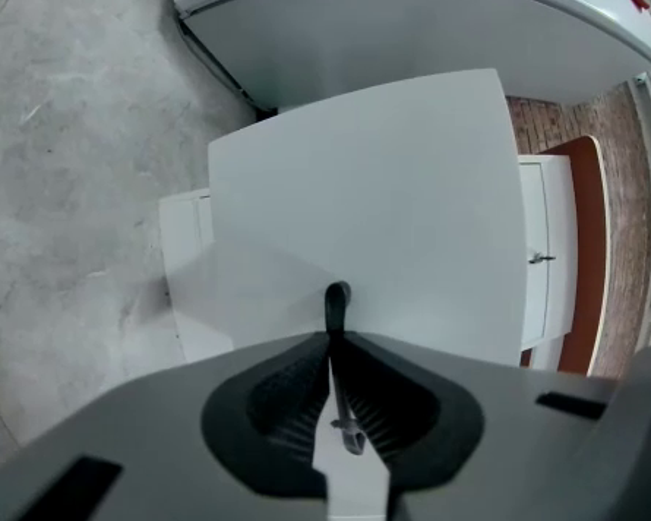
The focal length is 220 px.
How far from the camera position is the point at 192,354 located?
0.354 meters

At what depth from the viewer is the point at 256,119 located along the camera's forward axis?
2.295ft

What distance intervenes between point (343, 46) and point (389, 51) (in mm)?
126

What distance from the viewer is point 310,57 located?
1.380ft

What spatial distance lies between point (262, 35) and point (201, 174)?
34.3 cm

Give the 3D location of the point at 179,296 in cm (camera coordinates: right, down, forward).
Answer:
(-24.3, 6.5, 33.5)

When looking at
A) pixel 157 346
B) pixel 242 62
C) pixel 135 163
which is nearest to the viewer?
pixel 135 163

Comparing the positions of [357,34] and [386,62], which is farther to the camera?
[386,62]

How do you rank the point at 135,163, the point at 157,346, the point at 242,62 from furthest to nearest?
the point at 242,62 → the point at 157,346 → the point at 135,163

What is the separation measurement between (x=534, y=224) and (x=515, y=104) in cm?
86.2

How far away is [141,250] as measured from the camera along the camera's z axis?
287mm

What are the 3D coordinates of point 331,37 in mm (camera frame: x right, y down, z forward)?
(7, -498, 347)

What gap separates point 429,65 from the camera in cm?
44.4

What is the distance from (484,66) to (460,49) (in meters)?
0.142

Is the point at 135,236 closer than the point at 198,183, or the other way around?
the point at 135,236

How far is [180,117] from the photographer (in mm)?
341

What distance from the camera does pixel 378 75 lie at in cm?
51.3

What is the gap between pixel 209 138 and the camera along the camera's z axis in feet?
1.470

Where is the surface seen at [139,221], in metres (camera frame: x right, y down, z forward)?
(-0.288, -0.051, 0.282)

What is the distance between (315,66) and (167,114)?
15.84 inches

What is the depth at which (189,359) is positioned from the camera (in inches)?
14.11

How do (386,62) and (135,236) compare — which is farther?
(386,62)

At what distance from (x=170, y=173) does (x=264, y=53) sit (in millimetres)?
369
